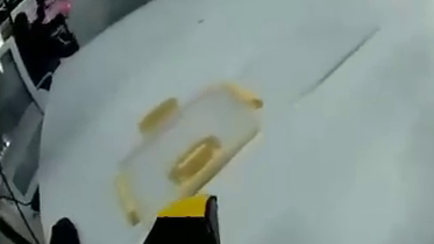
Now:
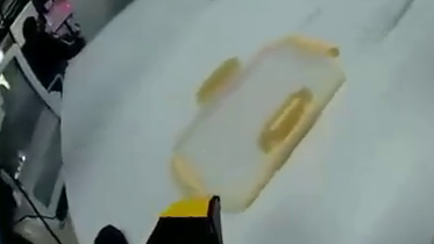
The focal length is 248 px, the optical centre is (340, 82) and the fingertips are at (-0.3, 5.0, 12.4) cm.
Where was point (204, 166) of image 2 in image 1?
[139, 188]
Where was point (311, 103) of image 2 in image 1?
[220, 149]
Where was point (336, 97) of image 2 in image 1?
[248, 145]
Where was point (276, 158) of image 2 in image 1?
[186, 191]
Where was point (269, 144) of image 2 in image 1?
[179, 179]
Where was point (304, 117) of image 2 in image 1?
[212, 160]
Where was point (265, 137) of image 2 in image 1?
[175, 173]
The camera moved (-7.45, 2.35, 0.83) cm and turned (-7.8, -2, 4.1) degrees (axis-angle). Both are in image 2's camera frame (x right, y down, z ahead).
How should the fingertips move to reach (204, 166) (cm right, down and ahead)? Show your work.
In image 1: (139, 188)
Lens distortion: too large to triangulate
Estimated depth ≈ 18.9 cm
Right of the camera ≈ -12.2 cm
Down from the camera ≈ 7.5 cm
Offset = (right, down, depth) - fingertips = (-12.2, 7.5, 18.9) - (-0.3, 5.0, 12.4) = (-11.9, 2.5, 6.5) cm
Between the fingers? no
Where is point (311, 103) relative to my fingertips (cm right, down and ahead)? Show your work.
In image 1: (220, 149)
Lens distortion: too large to triangulate
Estimated depth ≈ 20.2 cm
Right of the camera = (x - centre x) × depth / focal length = (311 - 340) × 20.2 / 248 = -2.4 cm
Down from the camera = (y - centre y) × depth / focal length = (103 - 82) × 20.2 / 248 = 1.7 cm
Offset = (right, down, depth) - fingertips = (-2.4, 1.7, 20.2) - (-0.3, 5.0, 12.4) = (-2.1, -3.3, 7.8) cm
Between the fingers? no
